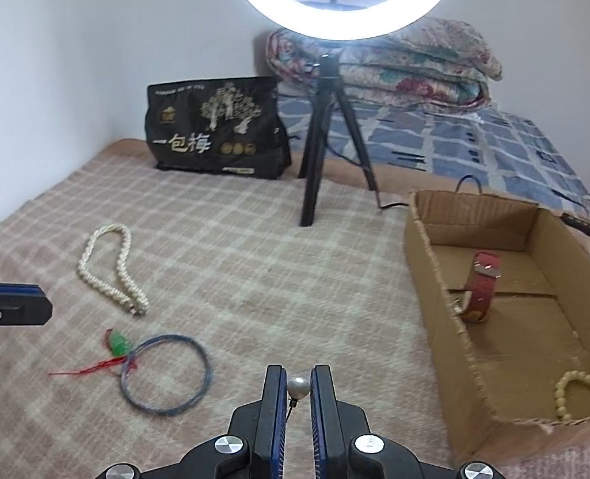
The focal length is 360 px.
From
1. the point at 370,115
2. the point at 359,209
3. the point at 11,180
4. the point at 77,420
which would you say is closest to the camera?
the point at 77,420

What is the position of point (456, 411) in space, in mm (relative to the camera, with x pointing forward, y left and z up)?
(174, -96, -98)

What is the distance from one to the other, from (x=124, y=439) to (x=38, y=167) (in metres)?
0.55

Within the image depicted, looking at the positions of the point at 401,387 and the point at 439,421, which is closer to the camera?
the point at 439,421

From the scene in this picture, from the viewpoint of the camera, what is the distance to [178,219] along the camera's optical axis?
0.41 metres

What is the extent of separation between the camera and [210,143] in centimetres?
51.2

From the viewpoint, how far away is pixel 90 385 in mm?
218

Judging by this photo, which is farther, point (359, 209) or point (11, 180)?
point (11, 180)

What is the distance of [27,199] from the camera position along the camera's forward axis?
1.653 feet

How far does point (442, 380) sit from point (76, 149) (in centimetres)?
70.9

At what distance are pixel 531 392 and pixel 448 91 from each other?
100.2 cm

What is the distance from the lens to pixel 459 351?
0.18 metres

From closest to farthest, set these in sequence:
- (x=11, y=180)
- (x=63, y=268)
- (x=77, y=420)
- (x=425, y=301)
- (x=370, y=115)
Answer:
(x=77, y=420), (x=425, y=301), (x=63, y=268), (x=11, y=180), (x=370, y=115)

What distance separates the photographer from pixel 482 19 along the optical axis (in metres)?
1.12

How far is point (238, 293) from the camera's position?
0.30 metres

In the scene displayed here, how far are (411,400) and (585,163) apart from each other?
1.68 meters

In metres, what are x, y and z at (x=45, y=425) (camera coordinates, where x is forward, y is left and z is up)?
(0.184, 0.185, -0.128)

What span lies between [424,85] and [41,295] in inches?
43.60

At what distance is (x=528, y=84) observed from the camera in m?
1.18

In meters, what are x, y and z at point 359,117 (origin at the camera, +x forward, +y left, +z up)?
(0.902, -0.170, 0.332)

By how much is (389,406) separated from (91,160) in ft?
2.27

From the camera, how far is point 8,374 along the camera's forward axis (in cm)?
21.7

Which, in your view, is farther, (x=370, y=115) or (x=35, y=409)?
(x=370, y=115)
